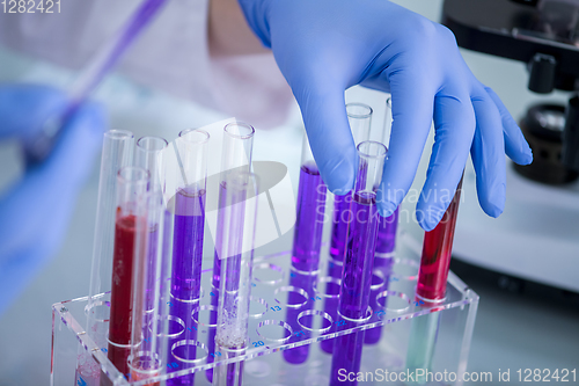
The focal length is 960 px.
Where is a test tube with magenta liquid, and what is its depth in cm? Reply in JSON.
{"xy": [358, 260], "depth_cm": 52.9}
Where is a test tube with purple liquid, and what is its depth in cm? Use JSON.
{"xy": [188, 247], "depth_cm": 51.8}
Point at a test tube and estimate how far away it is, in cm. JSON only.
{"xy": [228, 164], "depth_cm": 49.5}
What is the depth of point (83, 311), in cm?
50.6
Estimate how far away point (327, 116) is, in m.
0.521
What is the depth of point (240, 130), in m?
0.500
